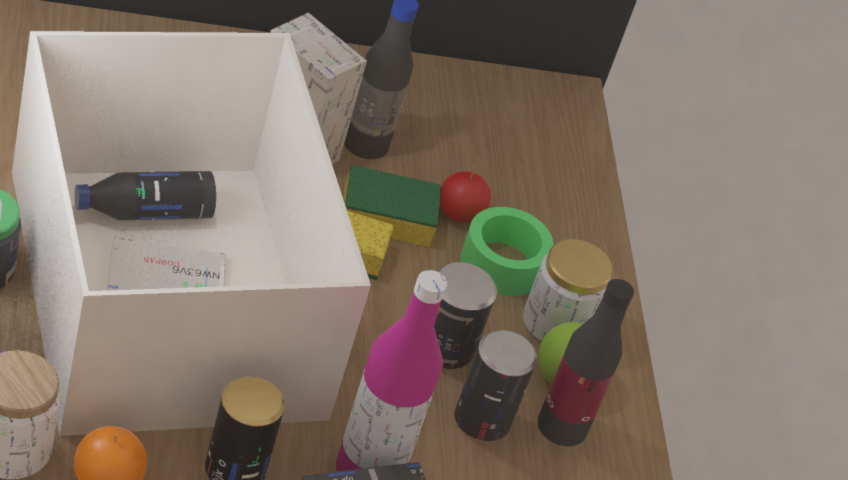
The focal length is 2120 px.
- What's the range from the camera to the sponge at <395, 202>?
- Roughly 8.4 feet
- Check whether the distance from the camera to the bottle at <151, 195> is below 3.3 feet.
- Nope
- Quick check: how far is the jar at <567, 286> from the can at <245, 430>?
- Roughly 1.5 feet
